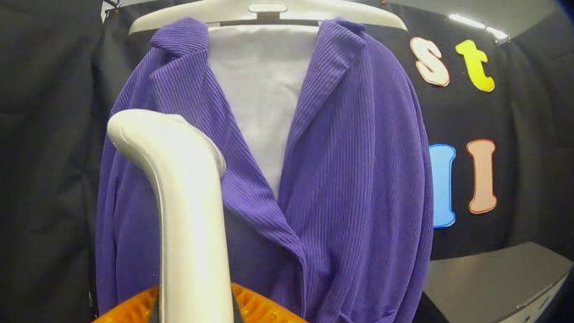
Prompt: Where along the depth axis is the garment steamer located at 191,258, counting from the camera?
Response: 10.5 centimetres

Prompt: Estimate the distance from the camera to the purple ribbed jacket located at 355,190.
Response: 25.2 centimetres

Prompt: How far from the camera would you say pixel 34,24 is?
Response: 47.8 centimetres

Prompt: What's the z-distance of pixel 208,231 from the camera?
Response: 11.6 centimetres

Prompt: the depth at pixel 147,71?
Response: 26.2 centimetres

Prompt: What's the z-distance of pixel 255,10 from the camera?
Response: 30.1 centimetres

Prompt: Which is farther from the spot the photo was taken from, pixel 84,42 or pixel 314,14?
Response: pixel 84,42

